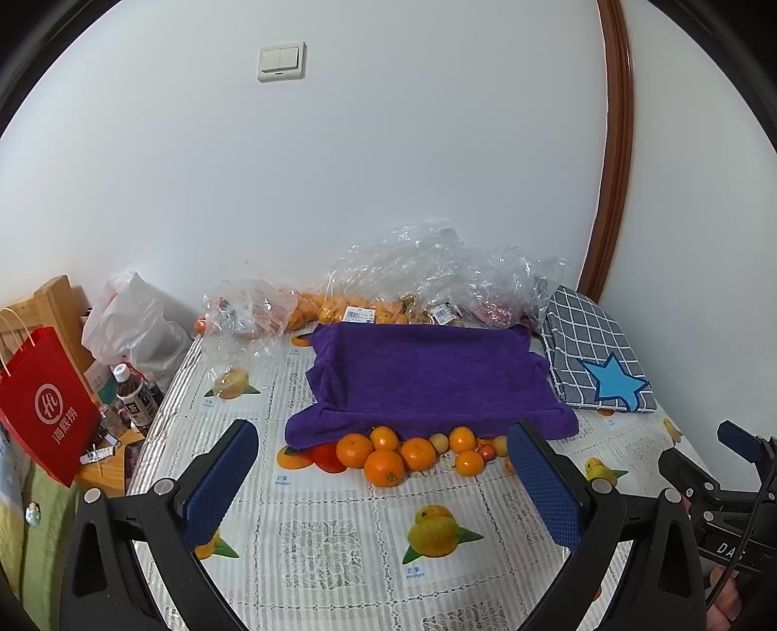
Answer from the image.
What distance is there between the big orange @ (384,470) and the purple towel @ (422,380)?
[A] 18.6cm
[B] 36.0cm
A
How wide is the big orange @ (384,470), for grasping purposes?
[A] 5.9cm
[B] 4.2cm
[C] 8.4cm
B
How far back from the lens is the blue star?
[A] 42.1cm
[B] 20.3cm
A
So which is further, the purple towel or the big orange @ (384,470)?
[A] the big orange
[B] the purple towel
B
